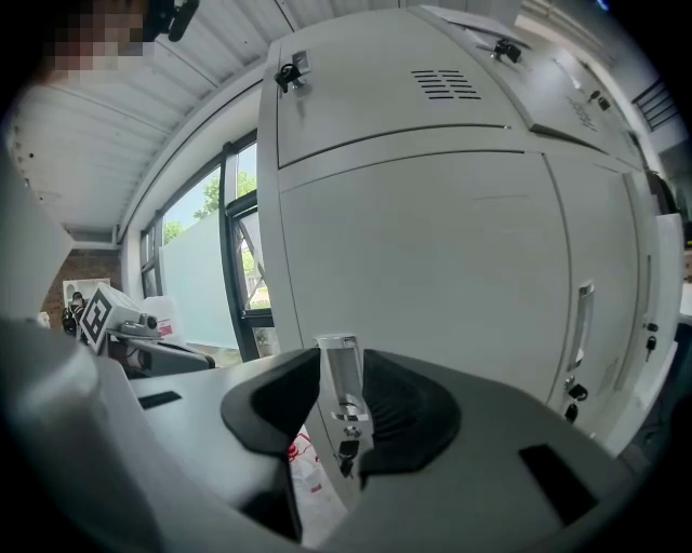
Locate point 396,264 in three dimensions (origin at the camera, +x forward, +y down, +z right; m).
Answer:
(0.130, -0.007, 0.042)

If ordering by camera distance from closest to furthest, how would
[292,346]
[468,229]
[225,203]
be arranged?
[468,229]
[292,346]
[225,203]

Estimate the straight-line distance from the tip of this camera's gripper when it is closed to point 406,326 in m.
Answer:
0.06

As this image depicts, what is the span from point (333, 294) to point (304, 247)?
0.05 meters

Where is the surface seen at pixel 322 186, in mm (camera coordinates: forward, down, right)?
(142, -81, -20)

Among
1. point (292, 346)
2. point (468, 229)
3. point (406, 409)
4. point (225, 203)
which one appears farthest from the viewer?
point (225, 203)

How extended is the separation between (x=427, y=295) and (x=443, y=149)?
0.437 ft

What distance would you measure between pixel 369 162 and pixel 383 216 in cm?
5.4

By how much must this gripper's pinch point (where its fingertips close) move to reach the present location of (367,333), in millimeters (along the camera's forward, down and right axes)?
(32, 1, 27)

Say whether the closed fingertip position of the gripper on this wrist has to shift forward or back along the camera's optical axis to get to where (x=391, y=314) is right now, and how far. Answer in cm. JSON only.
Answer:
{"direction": "forward", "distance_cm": 2.6}

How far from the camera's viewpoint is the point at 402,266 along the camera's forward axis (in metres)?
0.13

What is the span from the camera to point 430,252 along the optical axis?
0.12 metres

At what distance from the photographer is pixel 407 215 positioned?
12.6 cm

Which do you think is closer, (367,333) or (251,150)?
(367,333)

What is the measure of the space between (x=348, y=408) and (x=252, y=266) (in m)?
1.35

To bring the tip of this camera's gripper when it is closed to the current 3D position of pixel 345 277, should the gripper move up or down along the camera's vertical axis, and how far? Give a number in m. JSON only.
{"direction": "up", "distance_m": 0.049}

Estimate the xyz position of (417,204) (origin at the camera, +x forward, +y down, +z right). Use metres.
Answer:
(0.123, -0.056, 0.061)

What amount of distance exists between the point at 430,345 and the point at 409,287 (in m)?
0.06

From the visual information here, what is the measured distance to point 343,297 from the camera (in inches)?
5.59

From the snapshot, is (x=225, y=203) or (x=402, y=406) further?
(x=225, y=203)

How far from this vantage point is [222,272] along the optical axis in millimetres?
1205

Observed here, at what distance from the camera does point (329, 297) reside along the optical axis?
0.476 ft

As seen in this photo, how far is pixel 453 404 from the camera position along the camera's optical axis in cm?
4.1

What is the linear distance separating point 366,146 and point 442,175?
0.07 meters

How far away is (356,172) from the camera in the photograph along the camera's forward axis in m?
0.13

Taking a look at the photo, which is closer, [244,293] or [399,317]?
[399,317]

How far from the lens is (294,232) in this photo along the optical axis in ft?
0.49
